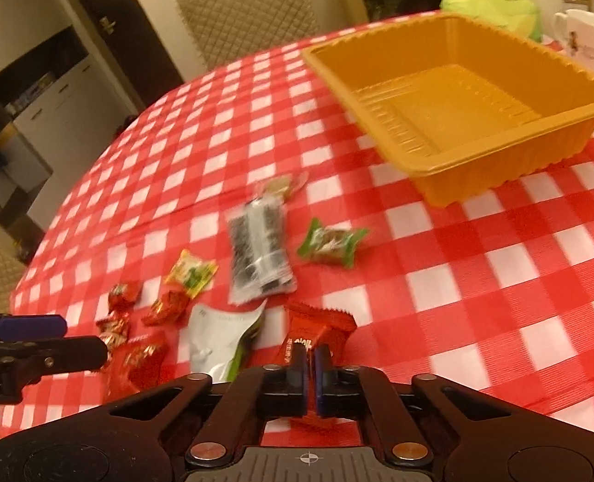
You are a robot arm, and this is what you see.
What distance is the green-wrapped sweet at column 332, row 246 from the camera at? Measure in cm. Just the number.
22.6
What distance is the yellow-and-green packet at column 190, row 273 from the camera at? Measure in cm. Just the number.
25.7
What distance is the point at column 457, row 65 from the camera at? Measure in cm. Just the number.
35.8
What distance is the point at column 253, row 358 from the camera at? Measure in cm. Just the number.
20.8
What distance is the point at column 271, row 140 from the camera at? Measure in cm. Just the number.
36.5
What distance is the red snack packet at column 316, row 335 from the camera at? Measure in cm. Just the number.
14.0
